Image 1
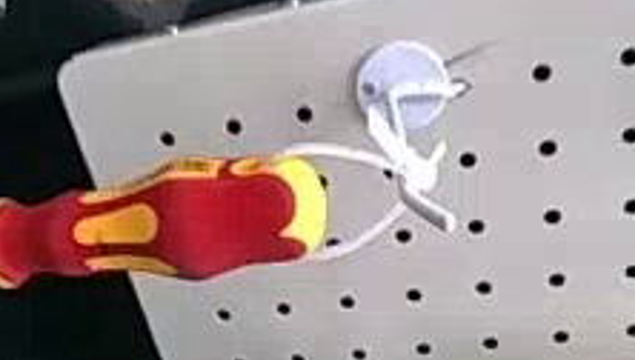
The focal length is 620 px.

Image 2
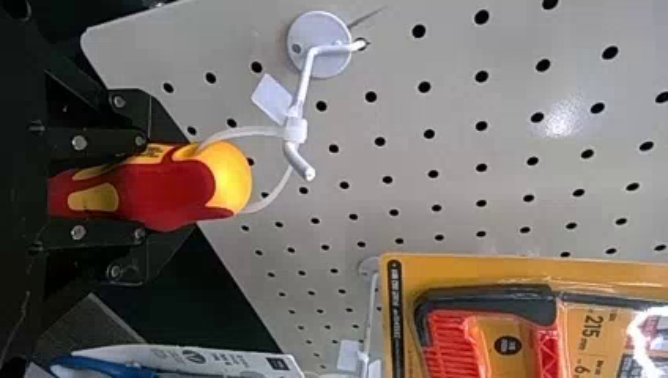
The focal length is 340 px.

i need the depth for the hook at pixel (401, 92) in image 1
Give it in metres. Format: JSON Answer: {"estimate_m": 0.228}
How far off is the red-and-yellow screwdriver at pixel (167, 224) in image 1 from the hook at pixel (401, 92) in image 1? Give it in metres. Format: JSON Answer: {"estimate_m": 0.110}
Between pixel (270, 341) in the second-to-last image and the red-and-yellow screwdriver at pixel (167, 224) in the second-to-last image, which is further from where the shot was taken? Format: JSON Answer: {"estimate": "pixel (270, 341) in the second-to-last image"}
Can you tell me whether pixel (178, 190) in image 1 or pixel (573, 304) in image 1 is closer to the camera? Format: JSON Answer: {"estimate": "pixel (178, 190) in image 1"}
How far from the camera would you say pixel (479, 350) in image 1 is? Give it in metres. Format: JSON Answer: {"estimate_m": 0.276}
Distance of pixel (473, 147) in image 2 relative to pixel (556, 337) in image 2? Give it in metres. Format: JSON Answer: {"estimate_m": 0.110}
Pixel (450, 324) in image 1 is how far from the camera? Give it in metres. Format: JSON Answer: {"estimate_m": 0.272}
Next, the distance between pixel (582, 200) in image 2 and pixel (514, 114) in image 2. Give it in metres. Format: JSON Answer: {"estimate_m": 0.082}
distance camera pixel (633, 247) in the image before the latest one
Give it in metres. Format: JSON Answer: {"estimate_m": 0.249}
